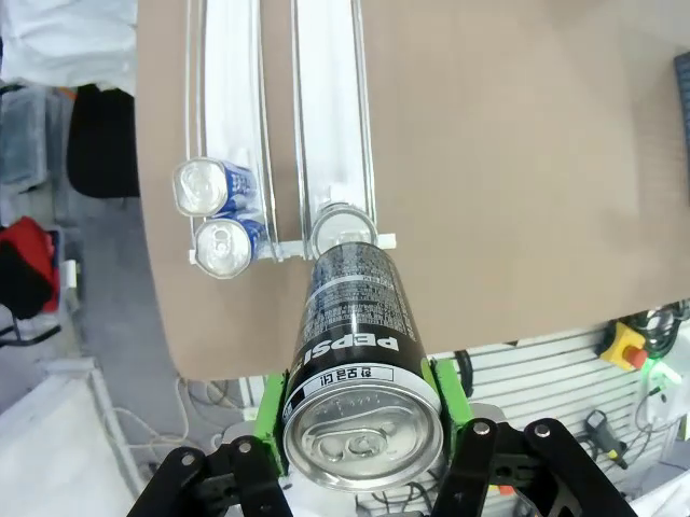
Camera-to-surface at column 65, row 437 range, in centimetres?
115.2cm
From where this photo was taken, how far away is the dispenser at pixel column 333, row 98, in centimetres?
42.0cm
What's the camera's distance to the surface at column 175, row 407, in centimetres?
144.6cm
